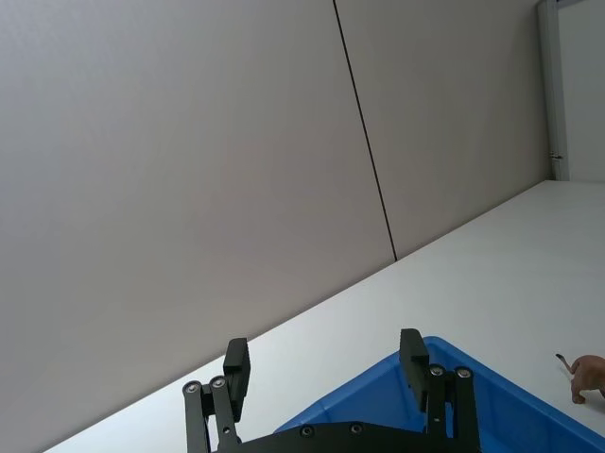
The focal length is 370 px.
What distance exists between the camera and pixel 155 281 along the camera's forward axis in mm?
481

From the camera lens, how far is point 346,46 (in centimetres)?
55.6

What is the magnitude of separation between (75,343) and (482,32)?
2.667ft

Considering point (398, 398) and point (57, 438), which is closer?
point (398, 398)

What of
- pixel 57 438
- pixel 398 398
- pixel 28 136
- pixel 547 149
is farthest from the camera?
pixel 547 149

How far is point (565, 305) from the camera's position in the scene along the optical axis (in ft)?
1.376

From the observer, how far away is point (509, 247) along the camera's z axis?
555 mm

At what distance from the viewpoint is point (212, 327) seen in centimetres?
53.2

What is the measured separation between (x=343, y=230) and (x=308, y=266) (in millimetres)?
86

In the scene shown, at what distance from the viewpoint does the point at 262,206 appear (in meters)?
0.537

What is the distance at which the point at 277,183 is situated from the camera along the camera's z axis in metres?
0.541

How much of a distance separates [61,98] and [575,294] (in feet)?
2.045

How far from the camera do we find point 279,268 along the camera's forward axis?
57.1cm

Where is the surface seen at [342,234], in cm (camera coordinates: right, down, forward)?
(6.8, 1.0, 62.1)

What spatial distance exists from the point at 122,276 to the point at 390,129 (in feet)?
1.518

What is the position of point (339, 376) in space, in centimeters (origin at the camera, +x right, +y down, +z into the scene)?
(4.3, 16.6, 41.5)

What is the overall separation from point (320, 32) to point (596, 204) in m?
0.545

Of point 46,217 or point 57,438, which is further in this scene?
point 57,438

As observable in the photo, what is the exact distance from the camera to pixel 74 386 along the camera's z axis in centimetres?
45.6

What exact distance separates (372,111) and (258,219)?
10.09 inches

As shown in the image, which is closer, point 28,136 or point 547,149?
point 28,136

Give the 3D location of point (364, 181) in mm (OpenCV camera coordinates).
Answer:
(105, -78, 623)

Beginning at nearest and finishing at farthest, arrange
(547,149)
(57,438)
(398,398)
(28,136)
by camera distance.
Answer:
(398,398)
(28,136)
(57,438)
(547,149)
